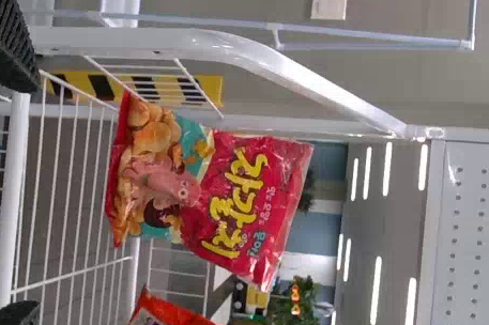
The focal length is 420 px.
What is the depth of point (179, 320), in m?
0.454
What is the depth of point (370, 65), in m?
1.439
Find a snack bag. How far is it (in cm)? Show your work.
Pixel: (215, 191)
Edge pixels: (110, 168), (291, 219)
Size in the image = √((291 − 110)² + (219 − 168)²) = 188 px
True size ≈ 20.8 cm
Distance from the camera = focal length × true size / size in the image = 420 × 20.8 / 188 = 46.5 cm
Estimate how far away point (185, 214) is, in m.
0.447
